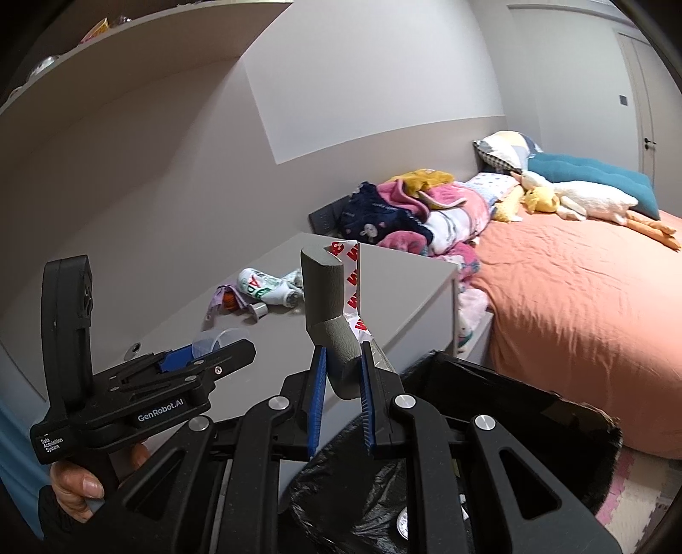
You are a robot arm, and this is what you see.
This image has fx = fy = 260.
Q: How far back from the lens is the spot at x=330, y=208? (Unit: meters) Digits only.
A: 0.819
Q: Which object lies further away from the lens, the spot at x=199, y=184 or the spot at x=213, y=343?
A: spot at x=199, y=184
Q: Which one is closer up, the spot at x=251, y=204 or the spot at x=446, y=101?
A: spot at x=251, y=204
Q: I'd like to know the distance between the spot at x=199, y=184 and the spot at x=446, y=101. (Unit: meters) Digits only.
A: 1.386
Q: How far is the spot at x=467, y=182 from where the picture was taken? (Unit: meters) Digits only.
A: 1.389
Q: how far between the spot at x=467, y=182 and the spot at x=213, y=343
(Unit: meters) Digits only.
A: 1.641
Q: The spot at x=455, y=105 and the spot at x=330, y=208: distance? (Unit: meters) Digits only.
A: 1.182
